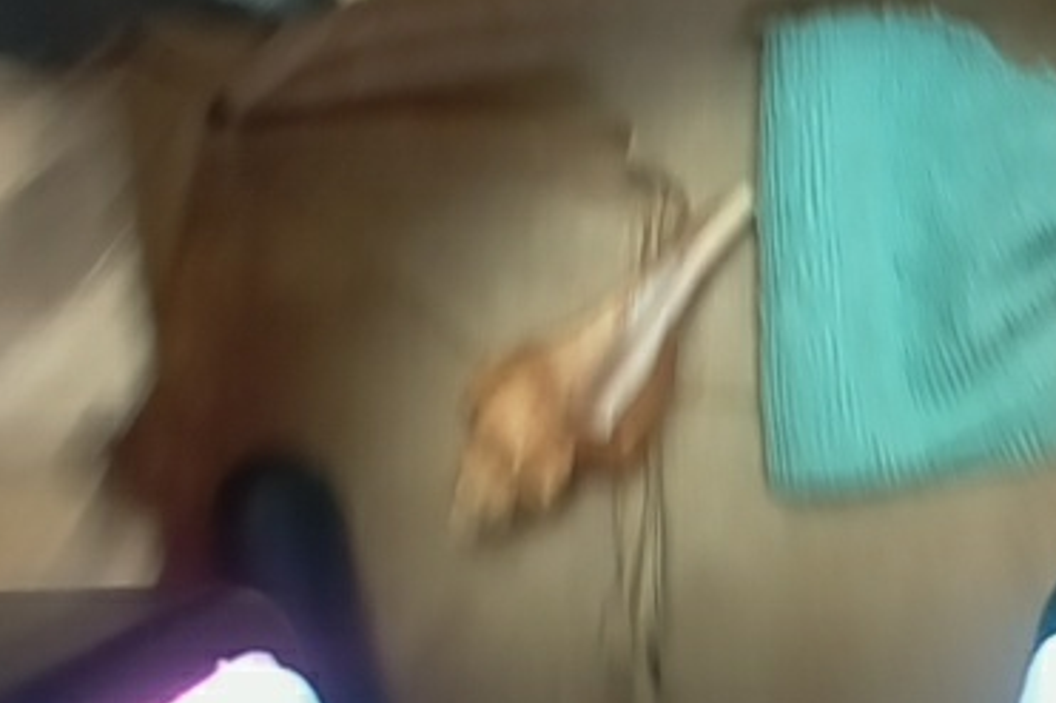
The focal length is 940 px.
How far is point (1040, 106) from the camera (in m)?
0.19
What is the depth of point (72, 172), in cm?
9.1
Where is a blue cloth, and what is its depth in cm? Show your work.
Location: (957, 286)
Edges: (964, 26), (974, 467)
Span in pixels = √((974 − 964)² + (467 − 26)²) = 441 px
Actual span ≈ 9.0 cm
Distance = focal length × actual span / span in pixels = 940 × 9.0 / 441 = 19.2 cm
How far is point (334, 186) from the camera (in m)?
0.20
